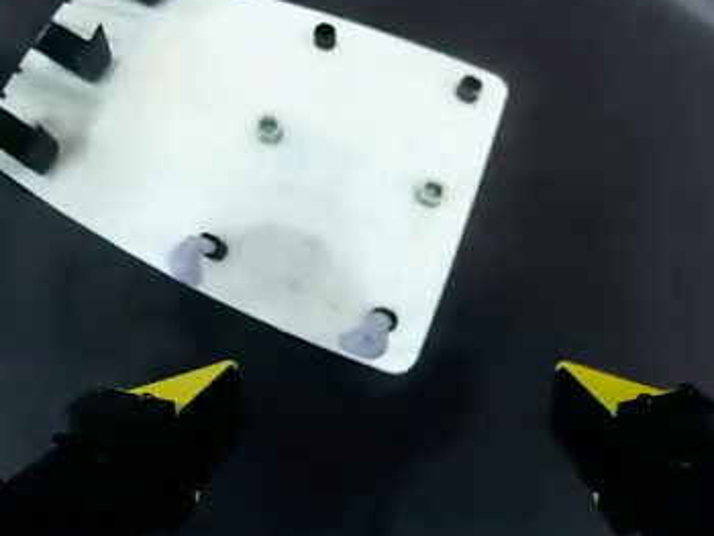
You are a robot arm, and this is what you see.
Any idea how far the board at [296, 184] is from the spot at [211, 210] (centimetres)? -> Around 4.2 centimetres.
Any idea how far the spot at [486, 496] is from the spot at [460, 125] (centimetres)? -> Around 18.1 centimetres.
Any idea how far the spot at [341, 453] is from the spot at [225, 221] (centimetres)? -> Around 11.6 centimetres.
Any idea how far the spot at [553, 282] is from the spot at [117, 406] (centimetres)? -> Around 18.7 centimetres.
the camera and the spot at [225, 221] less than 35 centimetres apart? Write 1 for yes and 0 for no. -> 1
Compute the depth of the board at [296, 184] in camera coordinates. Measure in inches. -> Its depth is about 7.6 inches.
